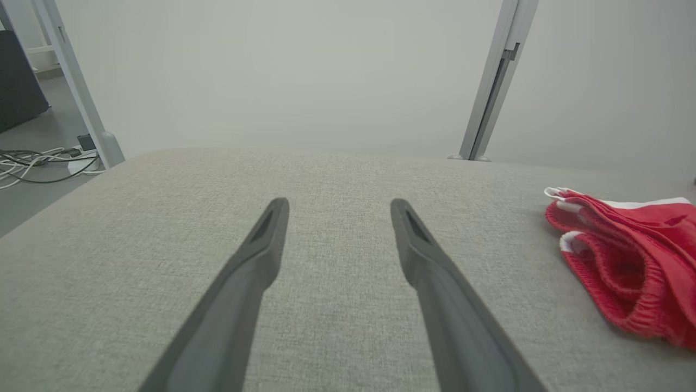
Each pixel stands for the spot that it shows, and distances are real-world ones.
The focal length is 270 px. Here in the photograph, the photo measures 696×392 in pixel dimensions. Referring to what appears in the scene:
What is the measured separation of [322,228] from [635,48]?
769mm

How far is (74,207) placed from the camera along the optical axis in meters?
0.281

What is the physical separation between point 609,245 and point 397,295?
0.169 metres

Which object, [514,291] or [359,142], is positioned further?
[359,142]

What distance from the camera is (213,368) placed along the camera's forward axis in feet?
0.171

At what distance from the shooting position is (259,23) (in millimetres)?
575

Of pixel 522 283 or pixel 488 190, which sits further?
pixel 488 190

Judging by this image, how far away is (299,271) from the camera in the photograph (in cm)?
20.4

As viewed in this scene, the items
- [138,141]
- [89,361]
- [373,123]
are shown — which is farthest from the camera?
[138,141]

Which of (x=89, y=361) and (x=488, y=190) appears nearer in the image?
(x=89, y=361)

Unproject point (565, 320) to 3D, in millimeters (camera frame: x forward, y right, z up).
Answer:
(173, 146, -91)

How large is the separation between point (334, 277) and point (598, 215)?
0.213m

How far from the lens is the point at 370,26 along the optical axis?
1.838ft

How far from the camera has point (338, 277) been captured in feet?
0.653

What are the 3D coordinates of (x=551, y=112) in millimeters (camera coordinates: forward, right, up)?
(622, 484, 173)

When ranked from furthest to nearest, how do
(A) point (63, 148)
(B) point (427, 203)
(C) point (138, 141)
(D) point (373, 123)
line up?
1. (A) point (63, 148)
2. (C) point (138, 141)
3. (D) point (373, 123)
4. (B) point (427, 203)

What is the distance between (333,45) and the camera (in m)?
0.586

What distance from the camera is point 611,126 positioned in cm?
62.1

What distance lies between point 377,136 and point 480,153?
273 millimetres

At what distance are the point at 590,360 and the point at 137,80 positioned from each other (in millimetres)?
941

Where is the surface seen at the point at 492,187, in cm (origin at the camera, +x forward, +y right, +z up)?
(31.8, 17.3, -0.2)

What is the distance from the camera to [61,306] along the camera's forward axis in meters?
0.174

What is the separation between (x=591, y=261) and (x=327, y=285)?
208mm
